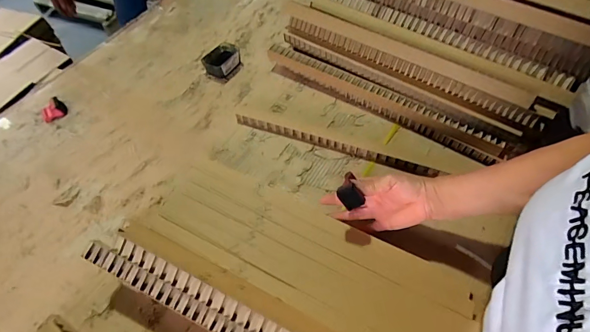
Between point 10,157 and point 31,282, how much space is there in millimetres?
274

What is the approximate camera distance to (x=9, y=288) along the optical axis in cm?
56.4

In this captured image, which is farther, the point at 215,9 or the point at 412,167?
the point at 215,9

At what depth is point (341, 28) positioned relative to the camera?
2.284 feet

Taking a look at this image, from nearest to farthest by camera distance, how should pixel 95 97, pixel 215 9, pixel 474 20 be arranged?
pixel 474 20, pixel 95 97, pixel 215 9

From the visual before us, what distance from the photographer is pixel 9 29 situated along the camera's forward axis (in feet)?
4.639

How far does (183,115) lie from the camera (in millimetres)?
743

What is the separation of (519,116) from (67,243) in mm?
781

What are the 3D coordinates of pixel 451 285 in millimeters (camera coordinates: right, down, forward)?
(232, 177, 535)

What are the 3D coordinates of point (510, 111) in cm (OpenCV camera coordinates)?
(36.2, -9.1, 60.8)

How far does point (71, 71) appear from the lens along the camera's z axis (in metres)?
0.810

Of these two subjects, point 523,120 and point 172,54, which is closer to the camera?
point 523,120

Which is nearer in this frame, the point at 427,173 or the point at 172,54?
the point at 427,173

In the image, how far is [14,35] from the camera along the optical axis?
4.712ft

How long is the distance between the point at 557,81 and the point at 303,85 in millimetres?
451

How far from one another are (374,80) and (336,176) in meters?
0.212

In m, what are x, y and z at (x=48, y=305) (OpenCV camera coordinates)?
(-0.371, 0.209, 0.544)

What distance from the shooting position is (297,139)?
2.295 feet

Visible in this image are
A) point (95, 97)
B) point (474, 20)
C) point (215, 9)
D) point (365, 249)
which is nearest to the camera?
point (365, 249)

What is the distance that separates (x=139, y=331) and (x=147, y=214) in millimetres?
180

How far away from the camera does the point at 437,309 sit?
51.0cm

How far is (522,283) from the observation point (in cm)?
25.9

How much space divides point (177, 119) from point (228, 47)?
0.206m
